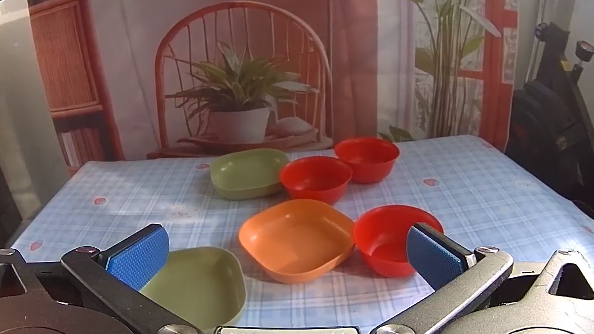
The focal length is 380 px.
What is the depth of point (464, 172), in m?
0.634
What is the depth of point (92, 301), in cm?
6.9
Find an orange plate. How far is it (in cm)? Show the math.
Position in the image: (297, 239)
Edge pixels: (255, 261), (348, 217)
Size in pixels = √((348 - 255)² + (261 - 217)²) = 103 px
Physical size ≈ 14.1 cm
Distance from the camera = focal length · physical size / size in pixels = 380 · 14.1 / 103 = 52.0 cm
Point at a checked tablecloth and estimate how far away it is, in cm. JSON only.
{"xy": [478, 190], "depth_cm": 57.7}
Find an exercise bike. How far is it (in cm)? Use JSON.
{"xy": [562, 90], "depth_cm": 74.3}
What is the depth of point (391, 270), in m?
0.423
